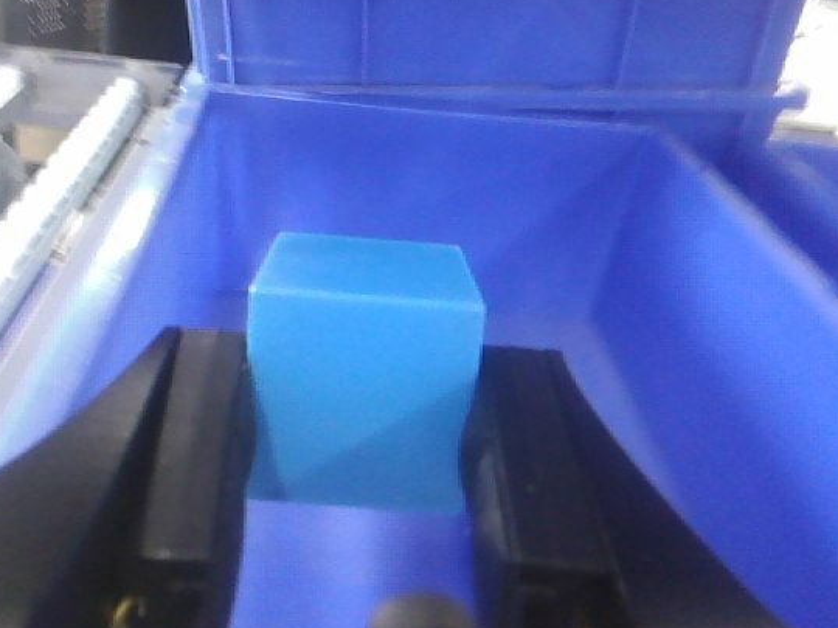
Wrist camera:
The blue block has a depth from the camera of 11.3 cm.
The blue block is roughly 3.3 cm across.
